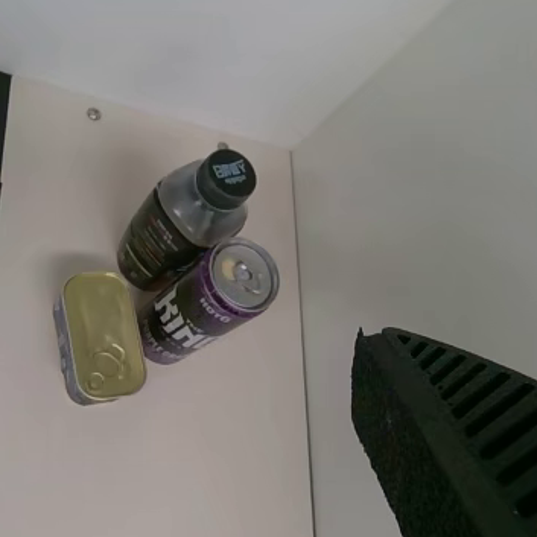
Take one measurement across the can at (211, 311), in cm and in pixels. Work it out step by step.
Physical size ≈ 5.1 cm
Opposite edges: (184, 275), (227, 332)
Size in the image = √((227 − 184)² + (332 − 275)²) = 71 px
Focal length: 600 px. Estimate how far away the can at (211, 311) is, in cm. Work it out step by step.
Distance from the camera = focal length × physical size / size in the image = 600 × 5.1 / 71 = 43.1 cm
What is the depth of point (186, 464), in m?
0.508
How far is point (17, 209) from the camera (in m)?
0.515
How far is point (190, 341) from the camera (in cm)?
46.3
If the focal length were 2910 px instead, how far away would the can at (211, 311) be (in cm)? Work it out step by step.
Distance from the camera = focal length × physical size / size in the image = 2910 × 5.1 / 71 = 209.0 cm
